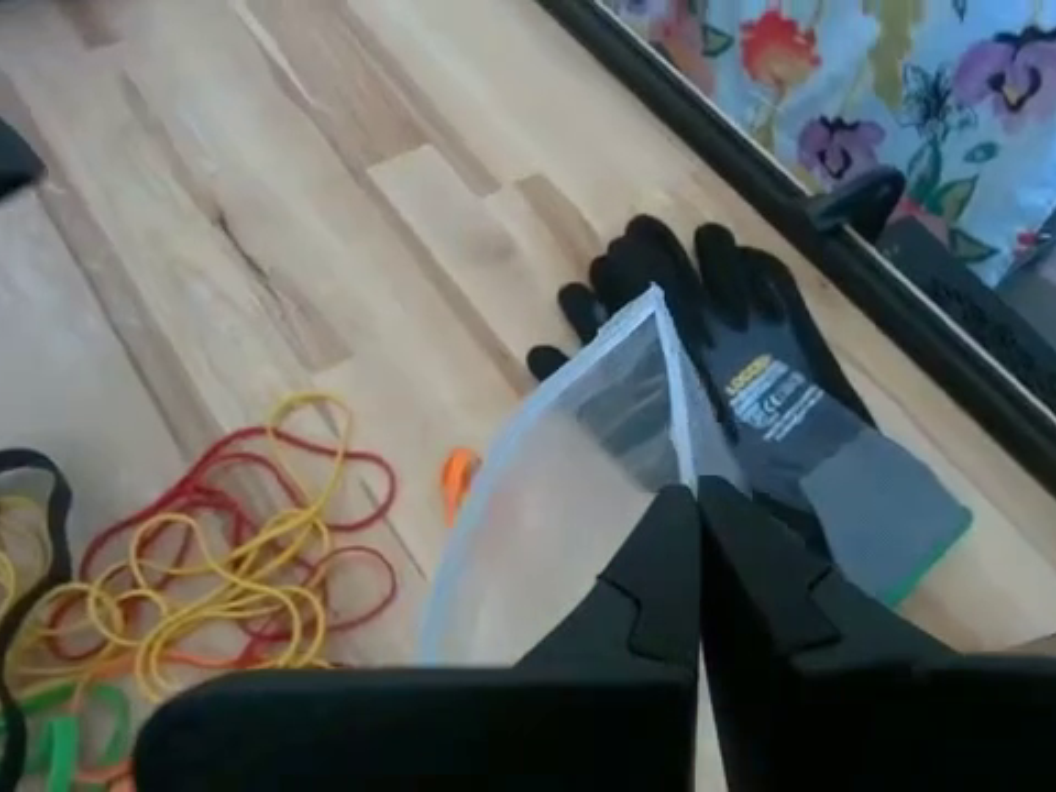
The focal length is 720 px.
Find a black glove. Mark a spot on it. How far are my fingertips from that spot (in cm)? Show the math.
Where the fingertips would meet: at (693, 517), depth ≈ 10.9 cm
Black glove: at (788, 405), depth ≈ 35.3 cm
Forward = object depth − fingertip depth = 35.3 − 10.9 = 24.4 cm
Right of the fingertips ≈ 7.1 cm
Down from the fingertips ≈ -1.3 cm
Distance = √(forward² + right² + down²) = √(24.4² + 7.1² + (-1.3)²) = 25.4 cm
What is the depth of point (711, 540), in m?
0.08
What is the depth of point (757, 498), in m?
0.33
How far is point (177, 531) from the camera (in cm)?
29.3
